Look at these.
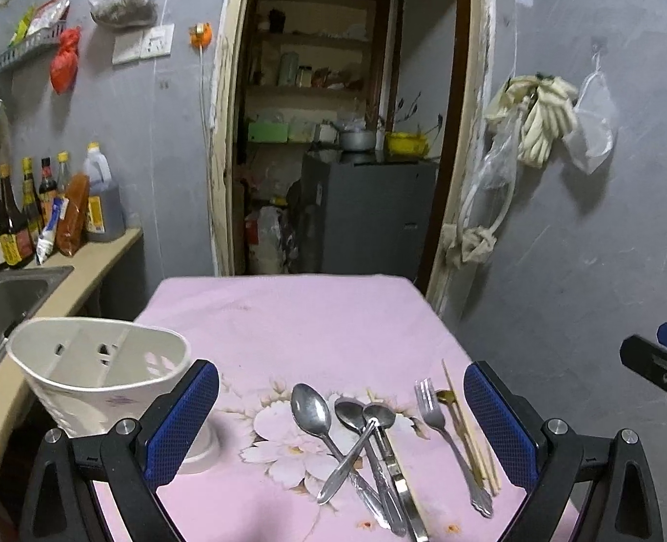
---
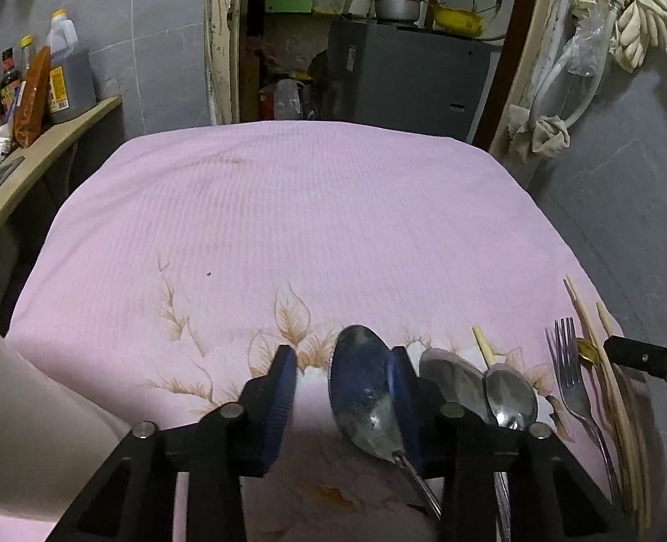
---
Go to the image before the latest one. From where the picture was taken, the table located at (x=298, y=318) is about 42.5 cm away.
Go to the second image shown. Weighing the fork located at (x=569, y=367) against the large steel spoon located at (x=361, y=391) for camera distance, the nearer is the large steel spoon.
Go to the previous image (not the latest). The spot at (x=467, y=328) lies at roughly 102.5 cm from the camera.
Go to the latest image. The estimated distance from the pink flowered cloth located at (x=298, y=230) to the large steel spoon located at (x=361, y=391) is 11.3 cm.
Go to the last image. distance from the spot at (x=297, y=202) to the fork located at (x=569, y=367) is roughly 21.2 cm
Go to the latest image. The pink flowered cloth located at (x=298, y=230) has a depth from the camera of 18.5 cm.
